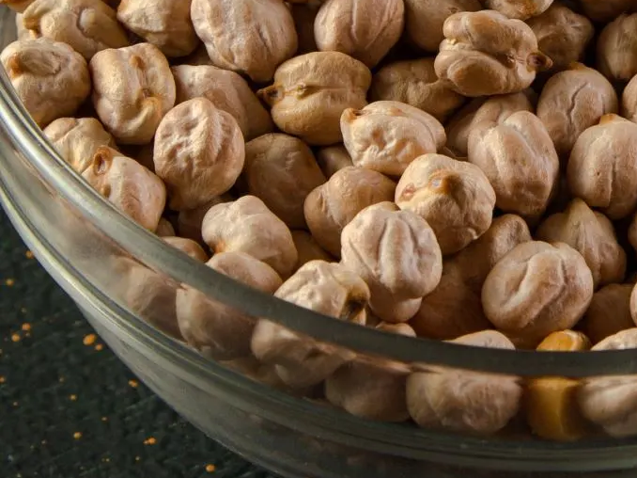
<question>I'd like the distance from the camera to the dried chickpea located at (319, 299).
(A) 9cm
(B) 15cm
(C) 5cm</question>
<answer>(B)</answer>
